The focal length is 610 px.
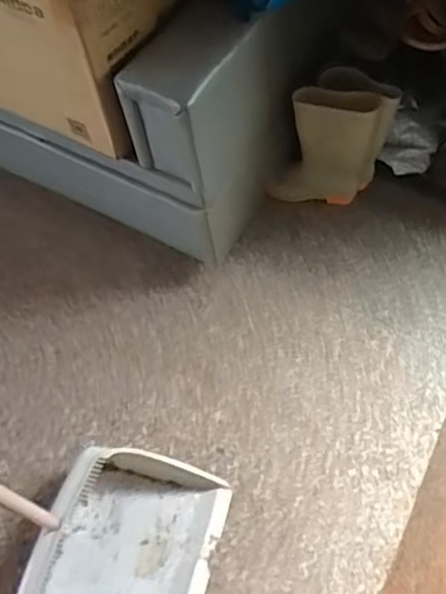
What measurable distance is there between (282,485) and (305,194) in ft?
1.920

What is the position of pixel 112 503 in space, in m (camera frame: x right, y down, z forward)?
(-0.175, 0.330, 1.111)

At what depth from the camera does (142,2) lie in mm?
874

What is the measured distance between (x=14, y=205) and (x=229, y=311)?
0.562 m

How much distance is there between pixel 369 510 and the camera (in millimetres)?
1072

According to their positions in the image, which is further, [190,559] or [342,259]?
[342,259]

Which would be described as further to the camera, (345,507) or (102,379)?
(102,379)

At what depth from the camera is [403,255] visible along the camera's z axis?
4.236 ft

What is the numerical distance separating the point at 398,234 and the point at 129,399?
0.646 meters

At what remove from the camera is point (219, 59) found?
35.12 inches

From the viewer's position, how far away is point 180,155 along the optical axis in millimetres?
993

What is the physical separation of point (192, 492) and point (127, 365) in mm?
271

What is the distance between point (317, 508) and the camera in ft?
3.547

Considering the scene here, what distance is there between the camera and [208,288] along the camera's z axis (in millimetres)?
1297

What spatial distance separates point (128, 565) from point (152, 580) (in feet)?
0.148

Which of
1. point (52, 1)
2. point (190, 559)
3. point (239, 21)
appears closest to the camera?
point (52, 1)

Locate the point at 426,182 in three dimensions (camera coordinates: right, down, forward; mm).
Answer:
(467, -262, 1340)

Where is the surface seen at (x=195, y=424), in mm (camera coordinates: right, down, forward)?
(-43, 222, 1166)

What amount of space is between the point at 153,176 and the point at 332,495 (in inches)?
24.78

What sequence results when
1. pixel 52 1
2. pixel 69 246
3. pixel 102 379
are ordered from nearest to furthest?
pixel 52 1 < pixel 102 379 < pixel 69 246

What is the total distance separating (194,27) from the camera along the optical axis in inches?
37.96

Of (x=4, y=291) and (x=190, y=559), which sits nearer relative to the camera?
(x=190, y=559)

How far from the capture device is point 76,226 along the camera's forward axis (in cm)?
138.1
